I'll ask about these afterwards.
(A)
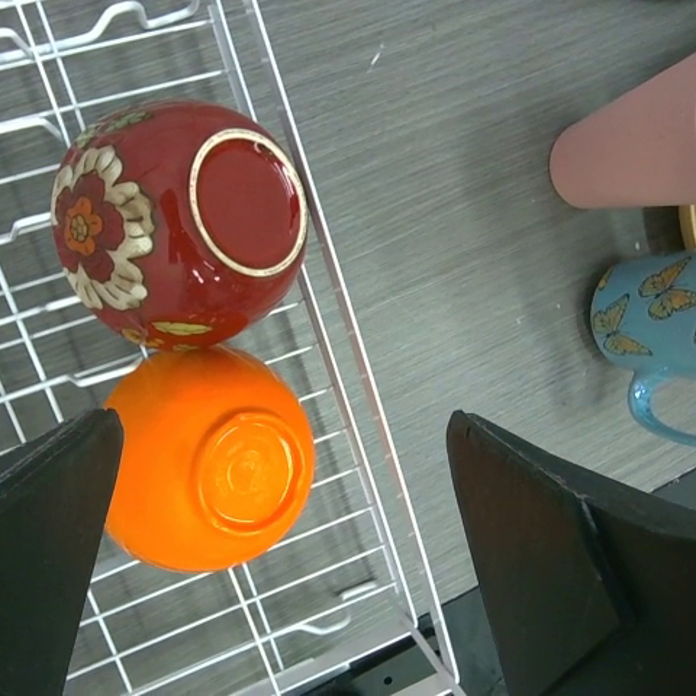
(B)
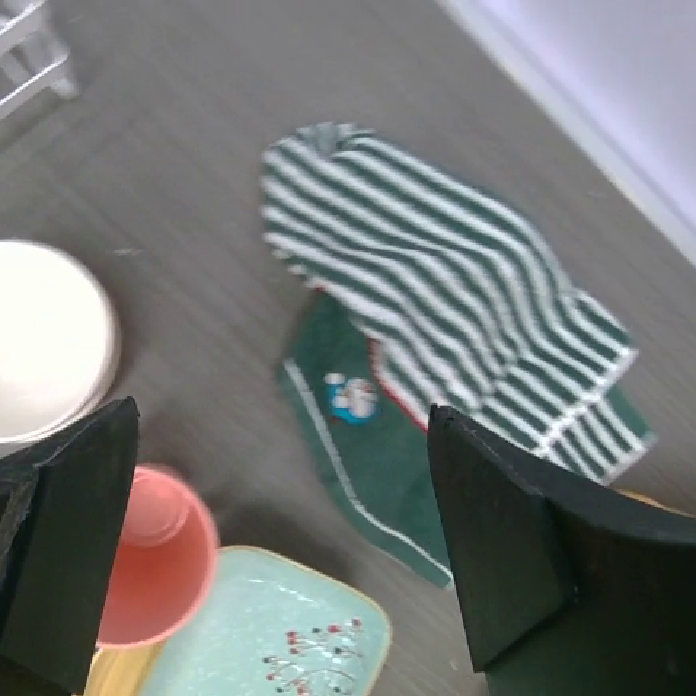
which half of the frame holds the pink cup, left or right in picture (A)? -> right
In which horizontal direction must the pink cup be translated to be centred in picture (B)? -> right
